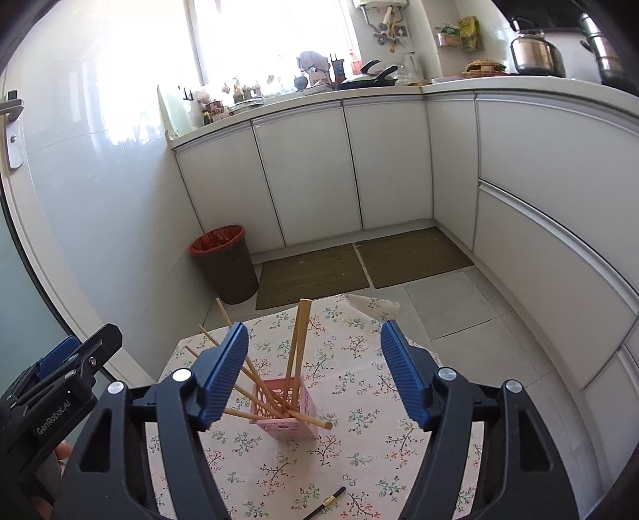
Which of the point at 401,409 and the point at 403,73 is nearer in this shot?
the point at 401,409

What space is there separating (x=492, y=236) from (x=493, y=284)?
0.22 meters

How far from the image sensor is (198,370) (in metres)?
0.08

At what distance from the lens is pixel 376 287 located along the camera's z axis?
100.3 cm

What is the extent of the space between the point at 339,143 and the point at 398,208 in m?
0.45

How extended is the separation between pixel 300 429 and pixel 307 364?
16.3 cm

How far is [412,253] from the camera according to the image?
3.730ft

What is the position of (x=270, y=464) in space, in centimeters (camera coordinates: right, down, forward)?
(-7.1, 31.9, 29.4)

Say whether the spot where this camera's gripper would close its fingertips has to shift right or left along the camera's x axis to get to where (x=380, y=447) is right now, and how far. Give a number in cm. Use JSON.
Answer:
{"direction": "right", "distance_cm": 9.7}

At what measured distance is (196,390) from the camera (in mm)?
73

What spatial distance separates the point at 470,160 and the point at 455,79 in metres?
0.49

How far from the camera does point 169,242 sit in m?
0.87

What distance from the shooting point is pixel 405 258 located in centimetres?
111.8

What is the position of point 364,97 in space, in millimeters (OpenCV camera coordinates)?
(213, -733, 891)

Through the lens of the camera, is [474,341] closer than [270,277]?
Yes

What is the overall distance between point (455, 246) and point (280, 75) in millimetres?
1508

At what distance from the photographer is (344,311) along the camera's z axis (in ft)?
1.79

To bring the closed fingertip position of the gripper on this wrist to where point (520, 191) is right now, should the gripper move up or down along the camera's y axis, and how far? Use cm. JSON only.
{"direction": "up", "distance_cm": 25.5}

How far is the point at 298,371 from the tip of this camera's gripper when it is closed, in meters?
0.22

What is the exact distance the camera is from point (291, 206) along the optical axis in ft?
3.81

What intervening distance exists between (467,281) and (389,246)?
455 mm

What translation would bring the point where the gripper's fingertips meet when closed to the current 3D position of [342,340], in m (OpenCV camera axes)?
(0.053, 0.121, 0.362)

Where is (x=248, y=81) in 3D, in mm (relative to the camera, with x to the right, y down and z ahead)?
(-454, -1234, 1280)

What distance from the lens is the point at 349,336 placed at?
1.633ft

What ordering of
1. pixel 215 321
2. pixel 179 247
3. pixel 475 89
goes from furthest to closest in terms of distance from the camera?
pixel 215 321, pixel 179 247, pixel 475 89

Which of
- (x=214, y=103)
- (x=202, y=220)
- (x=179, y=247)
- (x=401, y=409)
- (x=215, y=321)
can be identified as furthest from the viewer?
(x=214, y=103)

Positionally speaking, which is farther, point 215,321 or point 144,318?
point 215,321
